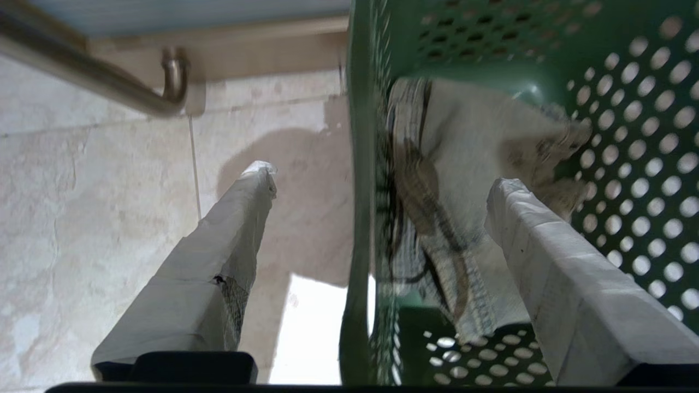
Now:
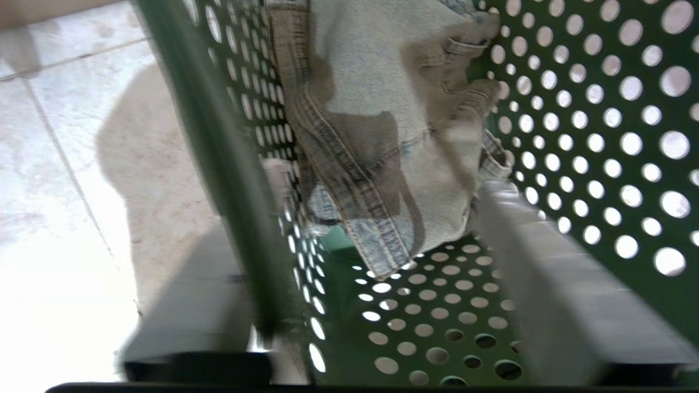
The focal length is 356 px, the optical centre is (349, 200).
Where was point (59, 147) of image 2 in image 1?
[195, 172]
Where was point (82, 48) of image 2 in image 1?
[236, 103]
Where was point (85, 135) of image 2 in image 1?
[216, 166]
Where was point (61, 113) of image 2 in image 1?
[205, 147]
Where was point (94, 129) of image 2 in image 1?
[224, 163]
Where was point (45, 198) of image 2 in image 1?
[172, 209]
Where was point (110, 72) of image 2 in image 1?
[249, 123]
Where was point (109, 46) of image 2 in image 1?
[255, 104]
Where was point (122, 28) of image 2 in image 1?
[268, 93]
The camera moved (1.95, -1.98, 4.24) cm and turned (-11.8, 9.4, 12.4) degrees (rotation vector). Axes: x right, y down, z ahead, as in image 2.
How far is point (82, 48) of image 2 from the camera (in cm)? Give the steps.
In image 1: (236, 103)
Lens distortion: small
Corrected for the turn = (236, 103) rotated by (11.8, -9.4, -12.4) degrees = (125, 46)
Disparity in x = 125 − 82 = 43 px
Pixels from centre = 125 − 349 = -224 px
Depth = (focal length × move right − pixels from centre × move ahead) / disparity = (356 × 1.95 − (-224) × 4.24) / 43 = (694.2 − (-949.76)) / 43 = 1643.96 / 43 = 38.2 cm
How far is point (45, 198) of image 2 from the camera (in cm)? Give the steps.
In image 1: (172, 209)
Lens distortion: small
Corrected for the turn = (172, 209) rotated by (11.8, -9.4, -12.4) degrees = (90, 182)
Disparity in x = 90 − 45 = 45 px
Pixels from centre = 90 − 349 = -259 px
Depth = (focal length × move right − pixels from centre × move ahead) / disparity = (356 × 1.95 − (-259) × 4.24) / 45 = (694.2 − (-1098.16)) / 45 = 1792.36 / 45 = 39.8 cm
